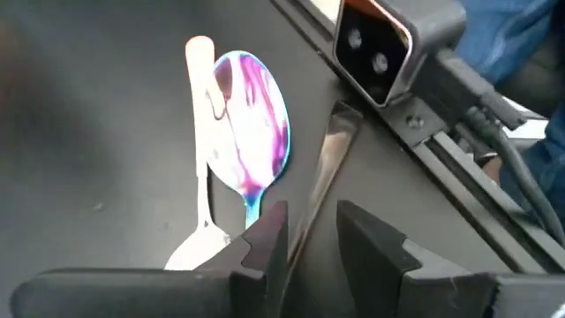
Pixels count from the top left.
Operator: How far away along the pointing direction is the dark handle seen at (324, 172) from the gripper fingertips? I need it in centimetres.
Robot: 3.1
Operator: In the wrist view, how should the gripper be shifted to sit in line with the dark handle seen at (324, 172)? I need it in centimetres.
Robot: right by 0.9, up by 0.3
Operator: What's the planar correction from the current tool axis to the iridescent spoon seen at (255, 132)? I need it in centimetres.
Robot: left by 2.4, up by 2.2
